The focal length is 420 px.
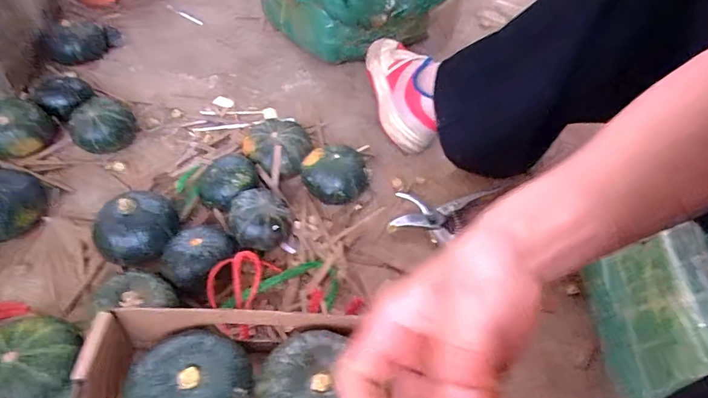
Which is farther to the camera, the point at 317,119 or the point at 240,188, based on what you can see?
the point at 317,119

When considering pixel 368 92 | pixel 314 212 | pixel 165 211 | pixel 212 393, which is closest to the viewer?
pixel 212 393

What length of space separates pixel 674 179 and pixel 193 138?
0.58m

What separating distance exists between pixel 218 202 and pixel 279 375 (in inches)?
10.27

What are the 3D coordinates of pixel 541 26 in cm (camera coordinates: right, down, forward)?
(21.0, -19.3, 47.5)

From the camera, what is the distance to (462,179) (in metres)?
0.62

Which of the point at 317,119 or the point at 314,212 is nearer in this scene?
the point at 314,212

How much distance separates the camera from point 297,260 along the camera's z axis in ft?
1.61

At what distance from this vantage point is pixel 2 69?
596 millimetres

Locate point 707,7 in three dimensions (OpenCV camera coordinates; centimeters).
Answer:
(32.7, -17.7, 39.3)

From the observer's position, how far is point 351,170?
0.53m

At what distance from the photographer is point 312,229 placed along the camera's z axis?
20.66 inches

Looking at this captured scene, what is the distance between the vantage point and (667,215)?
251 mm

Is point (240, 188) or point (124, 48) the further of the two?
point (124, 48)

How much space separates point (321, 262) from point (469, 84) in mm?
286

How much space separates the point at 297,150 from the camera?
55.8 cm

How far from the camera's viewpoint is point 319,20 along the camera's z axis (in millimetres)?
687

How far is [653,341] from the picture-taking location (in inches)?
14.46

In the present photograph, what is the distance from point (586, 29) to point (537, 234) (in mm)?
291

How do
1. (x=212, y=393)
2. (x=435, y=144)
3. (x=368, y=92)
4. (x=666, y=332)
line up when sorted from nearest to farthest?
(x=212, y=393), (x=666, y=332), (x=435, y=144), (x=368, y=92)

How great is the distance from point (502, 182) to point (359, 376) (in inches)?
18.19

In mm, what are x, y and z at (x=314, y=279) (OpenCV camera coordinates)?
(-45, 91, 480)

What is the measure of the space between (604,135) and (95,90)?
0.70 m
